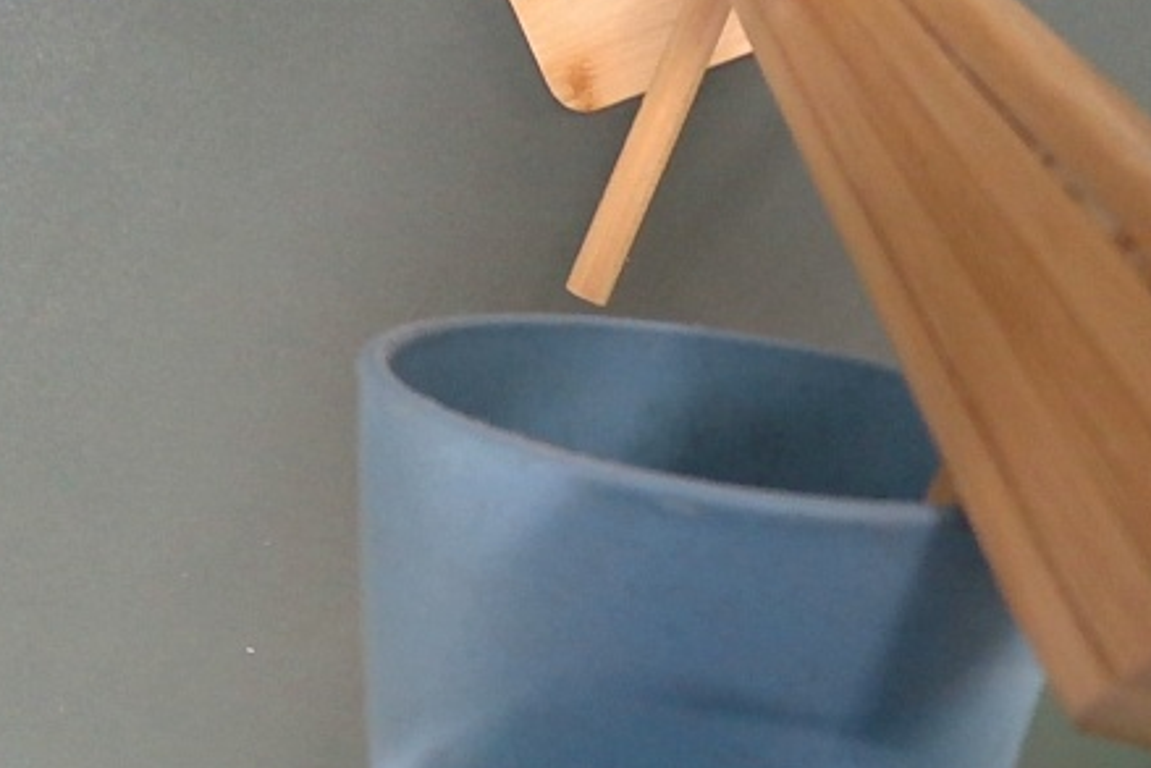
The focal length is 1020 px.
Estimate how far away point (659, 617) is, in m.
0.08
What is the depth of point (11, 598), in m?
0.49
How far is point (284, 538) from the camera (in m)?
0.48
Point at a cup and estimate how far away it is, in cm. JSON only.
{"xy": [667, 743], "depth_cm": 8.7}
